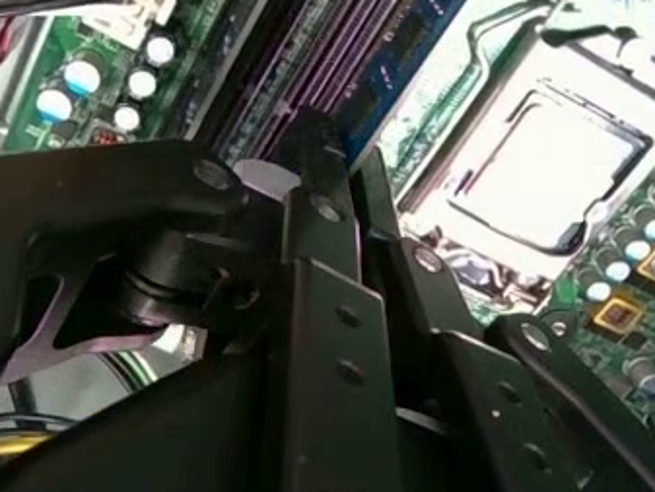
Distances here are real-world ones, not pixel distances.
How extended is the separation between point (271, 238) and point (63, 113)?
0.07m

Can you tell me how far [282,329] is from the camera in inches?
3.62

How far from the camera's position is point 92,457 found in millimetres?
69

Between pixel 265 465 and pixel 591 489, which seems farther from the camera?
pixel 591 489

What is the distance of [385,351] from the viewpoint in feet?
0.31

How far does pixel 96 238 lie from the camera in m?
0.10

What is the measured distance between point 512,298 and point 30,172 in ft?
0.48

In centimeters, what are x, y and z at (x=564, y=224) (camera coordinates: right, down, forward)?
(5.9, -0.5, 19.7)

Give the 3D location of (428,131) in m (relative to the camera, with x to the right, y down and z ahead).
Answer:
(0.024, -0.027, 0.184)

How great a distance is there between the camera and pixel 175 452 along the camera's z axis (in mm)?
75

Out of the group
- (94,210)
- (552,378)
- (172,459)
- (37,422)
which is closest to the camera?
(172,459)

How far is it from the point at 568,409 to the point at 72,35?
12.5 centimetres

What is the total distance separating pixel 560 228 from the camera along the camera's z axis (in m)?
0.20

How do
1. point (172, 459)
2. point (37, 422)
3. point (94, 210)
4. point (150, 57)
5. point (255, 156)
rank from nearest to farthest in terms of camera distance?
point (172, 459) < point (94, 210) < point (150, 57) < point (255, 156) < point (37, 422)

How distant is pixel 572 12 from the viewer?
17.2 centimetres

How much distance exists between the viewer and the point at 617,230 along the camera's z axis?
0.660ft

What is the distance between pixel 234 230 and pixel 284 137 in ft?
0.17

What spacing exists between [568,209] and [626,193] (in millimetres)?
14

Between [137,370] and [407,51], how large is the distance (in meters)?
0.12

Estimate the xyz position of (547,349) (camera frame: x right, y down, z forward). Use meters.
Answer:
(0.034, 0.016, 0.125)

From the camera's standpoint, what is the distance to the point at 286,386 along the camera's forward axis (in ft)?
0.26

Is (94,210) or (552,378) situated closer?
(94,210)

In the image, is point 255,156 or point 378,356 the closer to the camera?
point 378,356
